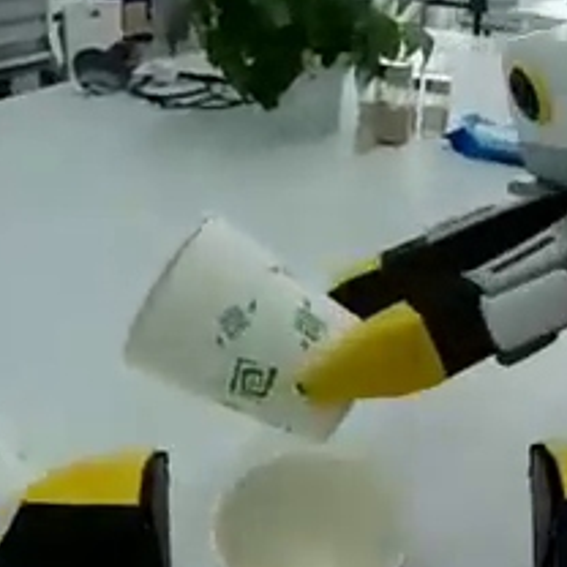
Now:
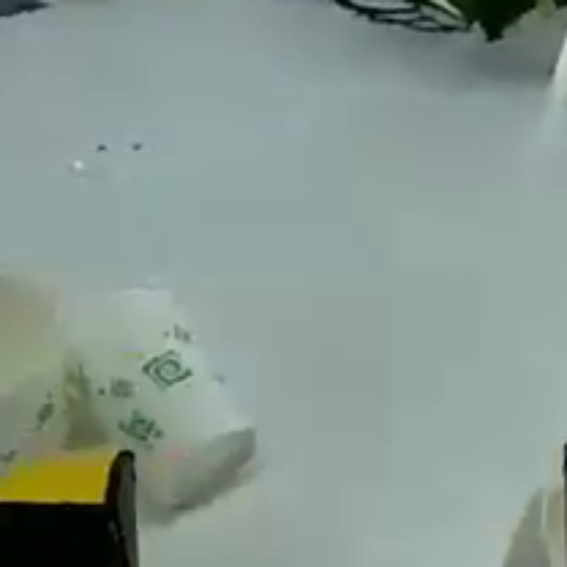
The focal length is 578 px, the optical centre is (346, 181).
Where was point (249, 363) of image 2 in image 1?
[59, 440]
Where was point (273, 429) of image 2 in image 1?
hidden
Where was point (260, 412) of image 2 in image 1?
hidden
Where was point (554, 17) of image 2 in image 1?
[325, 77]
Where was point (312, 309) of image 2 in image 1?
[106, 387]
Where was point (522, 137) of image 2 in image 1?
[299, 198]
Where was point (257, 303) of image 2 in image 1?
[62, 390]
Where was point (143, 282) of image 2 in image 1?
out of view
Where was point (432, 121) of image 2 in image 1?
[214, 199]
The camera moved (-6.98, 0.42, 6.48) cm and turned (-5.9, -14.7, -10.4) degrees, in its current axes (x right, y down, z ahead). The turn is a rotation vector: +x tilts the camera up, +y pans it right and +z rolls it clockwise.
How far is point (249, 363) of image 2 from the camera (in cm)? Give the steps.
Same point in image 1: (59, 440)
Lens distortion: too large to triangulate
Estimated depth: about 30.4 cm
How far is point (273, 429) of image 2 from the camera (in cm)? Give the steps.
Same point in image 1: hidden, so can't triangulate
Estimated depth: about 26.8 cm
